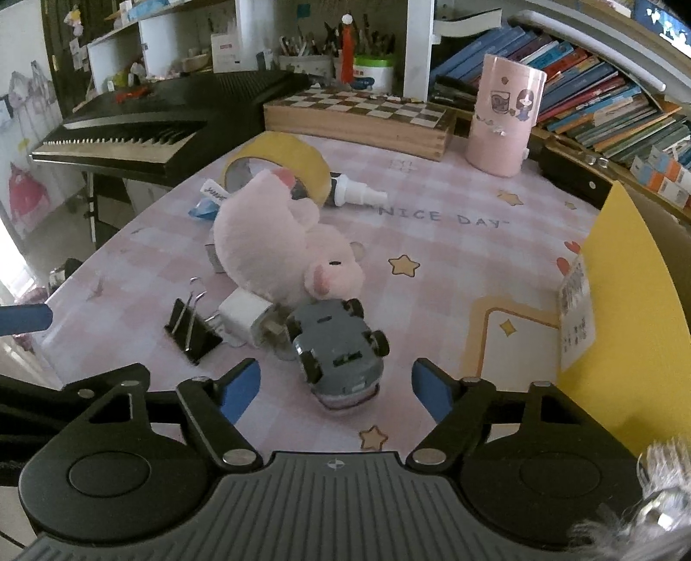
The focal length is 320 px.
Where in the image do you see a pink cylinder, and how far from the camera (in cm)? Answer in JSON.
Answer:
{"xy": [505, 117], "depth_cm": 31.8}

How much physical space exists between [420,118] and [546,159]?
197mm

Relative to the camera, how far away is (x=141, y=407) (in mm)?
65

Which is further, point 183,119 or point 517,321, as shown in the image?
point 183,119

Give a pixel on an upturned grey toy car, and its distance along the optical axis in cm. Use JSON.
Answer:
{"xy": [339, 350], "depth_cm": 15.1}

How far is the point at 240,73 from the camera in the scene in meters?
0.58

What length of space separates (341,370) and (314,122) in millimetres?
399

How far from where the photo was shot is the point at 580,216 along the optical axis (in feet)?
1.06

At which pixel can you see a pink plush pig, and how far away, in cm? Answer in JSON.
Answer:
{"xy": [277, 245], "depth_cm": 19.0}

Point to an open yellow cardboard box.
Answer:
[634, 303]

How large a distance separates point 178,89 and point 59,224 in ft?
5.82

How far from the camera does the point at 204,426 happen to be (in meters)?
0.07

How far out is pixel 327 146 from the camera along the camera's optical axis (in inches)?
16.43

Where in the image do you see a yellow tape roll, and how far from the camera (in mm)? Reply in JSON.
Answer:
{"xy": [281, 157], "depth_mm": 233}

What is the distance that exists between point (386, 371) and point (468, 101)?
51.0 cm

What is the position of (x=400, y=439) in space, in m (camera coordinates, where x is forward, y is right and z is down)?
(0.163, 0.038, 0.085)

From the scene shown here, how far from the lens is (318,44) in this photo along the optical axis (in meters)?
0.62

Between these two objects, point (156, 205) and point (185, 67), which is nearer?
point (156, 205)

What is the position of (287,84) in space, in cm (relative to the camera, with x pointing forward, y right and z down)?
(51.4, -8.4, -37.6)

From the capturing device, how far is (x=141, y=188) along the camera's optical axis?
1.09 m

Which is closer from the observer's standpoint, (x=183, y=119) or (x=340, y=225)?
(x=340, y=225)

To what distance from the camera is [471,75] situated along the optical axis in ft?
1.50

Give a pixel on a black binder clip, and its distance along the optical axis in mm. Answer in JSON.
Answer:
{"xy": [189, 330], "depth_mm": 195}
